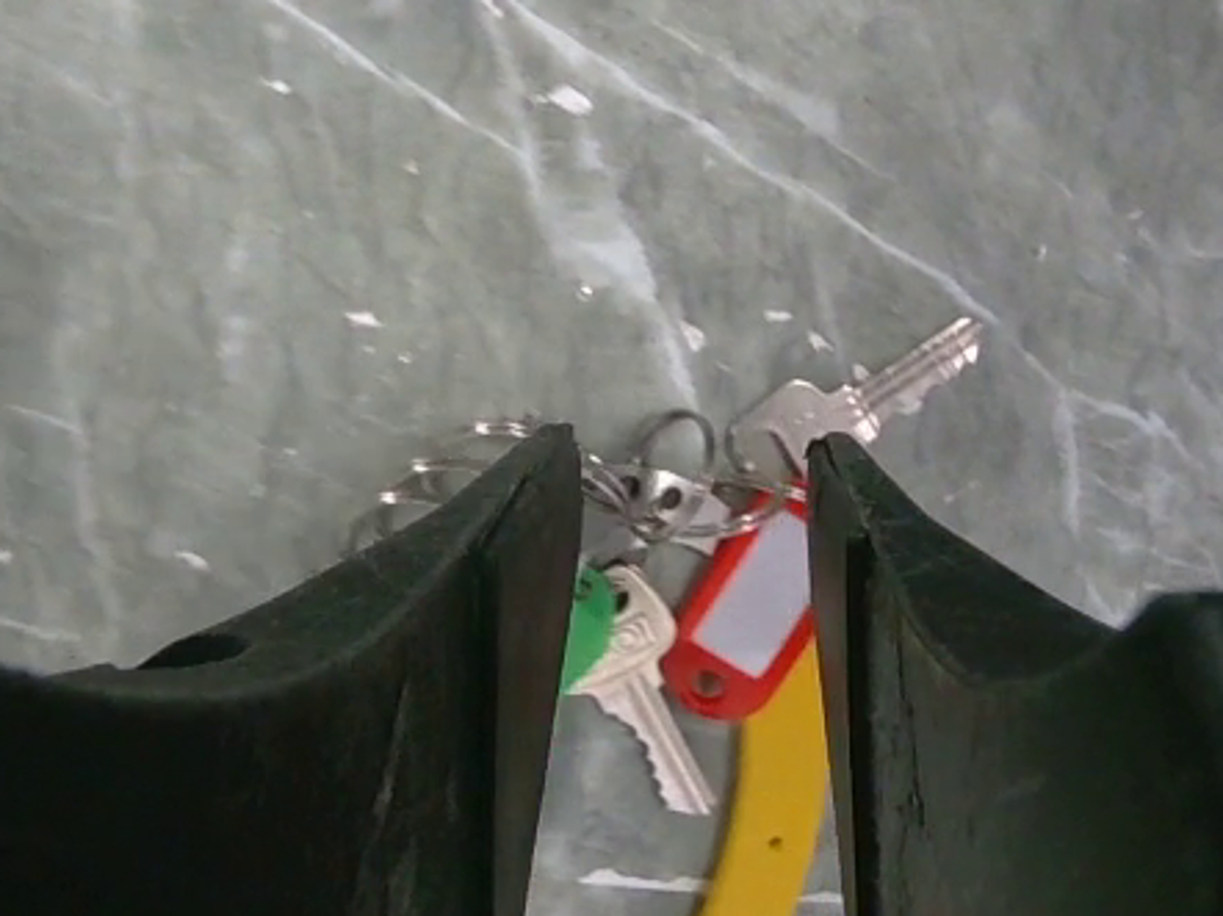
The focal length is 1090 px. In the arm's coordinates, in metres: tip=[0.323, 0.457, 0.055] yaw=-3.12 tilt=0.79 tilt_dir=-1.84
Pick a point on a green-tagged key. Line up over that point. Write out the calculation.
Green-tagged key: pixel (593, 629)
Going straight down, the gripper lands at: (645, 383)
Offset right in the picture ≈ -0.010 m
Offset up in the picture ≈ -0.042 m
Picture right, in the arm's axes = (cos(yaw), sin(yaw)) = (cos(-3.12), sin(-3.12)) = (-1.000, -0.022)
Picture up, in the arm's axes = (-sin(yaw), cos(yaw)) = (0.022, -1.000)
Move = offset right × picture right + offset up × picture up = -0.010 × (-1.000, -0.022) + (-0.042) × (0.022, -1.000) = (0.009, 0.042) m
New position = tip + move = (0.323, 0.457) + (0.009, 0.042) = (0.332, 0.499) m
Length of the move = √(0.009² + 0.042²) = 0.043 m
Lined up to begin with (within 0.02 m)? 0.043 ≥ 0.02, so no
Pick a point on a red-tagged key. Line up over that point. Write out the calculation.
Red-tagged key: pixel (748, 615)
Going straight down, the gripper lands at: (645, 383)
Offset right in the picture ≈ 0.018 m
Offset up in the picture ≈ -0.042 m
Picture right, in the arm's axes = (cos(yaw), sin(yaw)) = (cos(-3.12), sin(-3.12)) = (-1.000, -0.022)
Picture up, in the arm's axes = (-sin(yaw), cos(yaw)) = (0.022, -1.000)
Move = offset right × picture right + offset up × picture up = 0.018 × (-1.000, -0.022) + (-0.042) × (0.022, -1.000) = (-0.019, 0.042) m
New position = tip + move = (0.323, 0.457) + (-0.019, 0.042) = (0.304, 0.499) m
Length of the move = √((-0.019)² + 0.042²) = 0.046 m
Lined up to begin with (within 0.02 m)? 0.046 ≥ 0.02, so no
